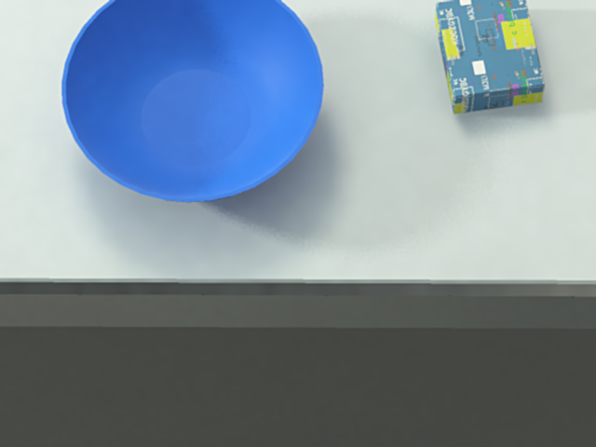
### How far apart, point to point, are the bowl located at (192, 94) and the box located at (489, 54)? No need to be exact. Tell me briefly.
Estimated: 22 centimetres.

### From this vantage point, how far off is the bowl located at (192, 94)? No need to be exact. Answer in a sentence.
I'd say 169 centimetres.

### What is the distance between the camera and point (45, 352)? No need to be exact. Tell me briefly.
Approximately 135 centimetres.

